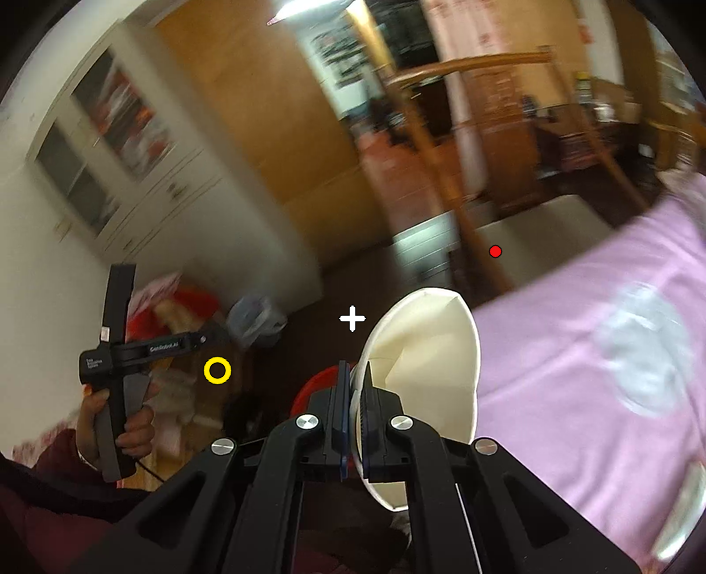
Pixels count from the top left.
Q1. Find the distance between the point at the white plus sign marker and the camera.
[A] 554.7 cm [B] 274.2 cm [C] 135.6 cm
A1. C

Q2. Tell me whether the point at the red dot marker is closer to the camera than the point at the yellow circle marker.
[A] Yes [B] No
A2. A

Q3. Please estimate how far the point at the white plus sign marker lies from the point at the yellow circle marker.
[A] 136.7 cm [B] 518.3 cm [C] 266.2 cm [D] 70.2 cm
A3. D

